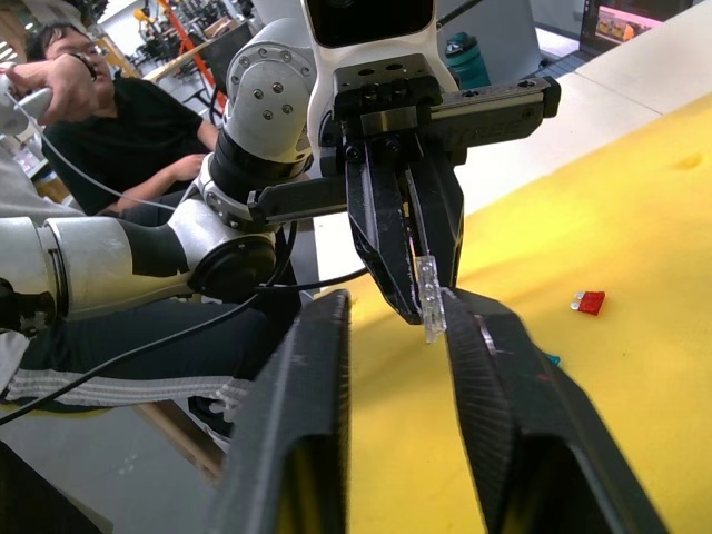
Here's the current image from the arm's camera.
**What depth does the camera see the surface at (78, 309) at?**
Roughly 27.8 centimeters.

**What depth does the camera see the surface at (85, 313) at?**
Roughly 28.4 centimeters.

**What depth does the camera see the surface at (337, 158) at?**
Roughly 16.5 centimeters.

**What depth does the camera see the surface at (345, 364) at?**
Roughly 7.0 centimeters.

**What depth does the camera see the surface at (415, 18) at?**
Roughly 15.6 centimeters.

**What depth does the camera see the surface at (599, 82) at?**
Roughly 53.4 centimeters.

